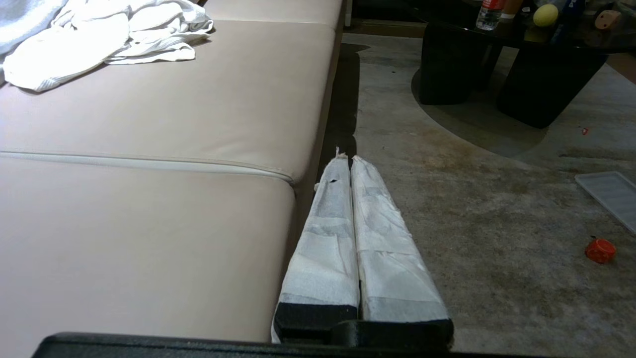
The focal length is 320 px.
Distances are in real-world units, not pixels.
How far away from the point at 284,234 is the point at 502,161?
112.3 cm

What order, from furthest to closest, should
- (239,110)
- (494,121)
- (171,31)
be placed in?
(494,121)
(171,31)
(239,110)

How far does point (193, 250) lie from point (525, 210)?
1071mm

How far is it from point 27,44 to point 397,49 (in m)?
1.86

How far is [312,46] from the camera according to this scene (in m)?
0.90

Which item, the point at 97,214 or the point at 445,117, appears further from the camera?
the point at 445,117

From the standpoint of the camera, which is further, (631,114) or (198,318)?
(631,114)

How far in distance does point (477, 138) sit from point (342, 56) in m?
0.97

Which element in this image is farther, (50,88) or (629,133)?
(629,133)

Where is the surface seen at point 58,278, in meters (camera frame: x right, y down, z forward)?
(-0.298, 0.109, 0.366)

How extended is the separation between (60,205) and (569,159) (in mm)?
1591

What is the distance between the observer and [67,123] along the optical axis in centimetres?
60.4

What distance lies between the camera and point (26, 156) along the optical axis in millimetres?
538

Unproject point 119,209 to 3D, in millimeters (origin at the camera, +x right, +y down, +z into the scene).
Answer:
(-279, 36, 447)

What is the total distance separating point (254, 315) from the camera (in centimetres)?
34.2

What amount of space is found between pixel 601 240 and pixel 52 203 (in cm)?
128.3

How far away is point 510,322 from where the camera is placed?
78.8cm

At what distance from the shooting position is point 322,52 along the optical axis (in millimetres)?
881

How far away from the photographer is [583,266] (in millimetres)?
909

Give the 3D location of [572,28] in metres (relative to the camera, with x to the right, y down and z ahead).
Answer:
(0.863, -0.527, 1.081)

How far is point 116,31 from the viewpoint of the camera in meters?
0.81

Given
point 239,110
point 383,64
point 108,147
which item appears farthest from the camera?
point 383,64

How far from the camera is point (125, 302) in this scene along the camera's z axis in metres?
0.35
